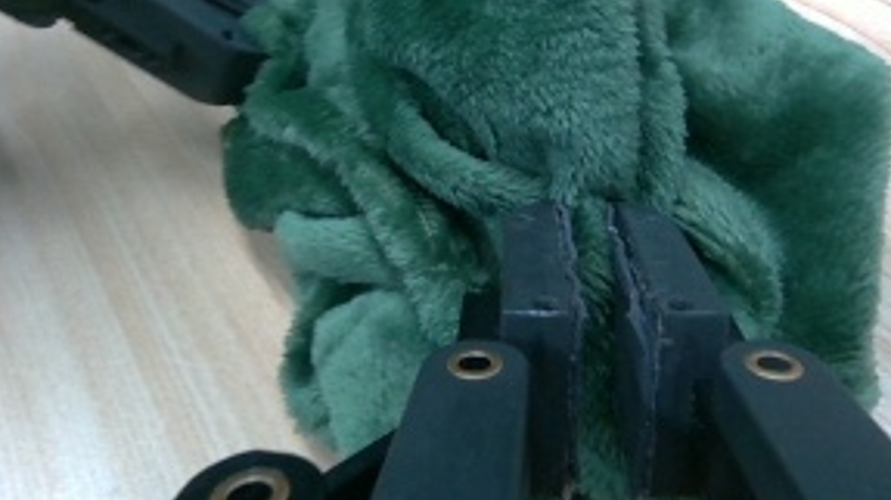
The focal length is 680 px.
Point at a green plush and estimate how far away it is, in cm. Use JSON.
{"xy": [516, 66], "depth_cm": 9.8}
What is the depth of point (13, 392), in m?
0.16
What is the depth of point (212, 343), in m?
0.16
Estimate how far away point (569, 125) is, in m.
0.10
